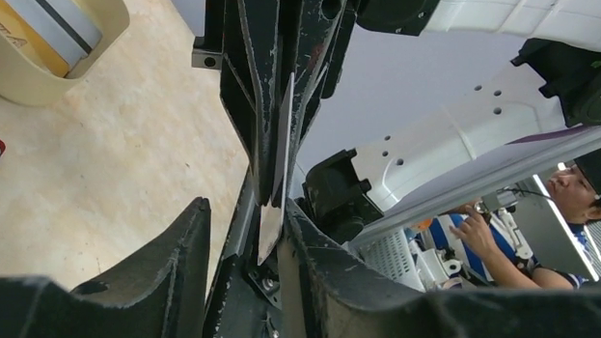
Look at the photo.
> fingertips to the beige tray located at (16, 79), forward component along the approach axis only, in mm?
Approximately 128 millimeters.
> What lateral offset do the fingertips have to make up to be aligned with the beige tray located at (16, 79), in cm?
Roughly 14.7 centimeters to the left for the beige tray located at (16, 79).
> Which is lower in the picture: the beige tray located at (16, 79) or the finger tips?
The finger tips are lower in the picture.
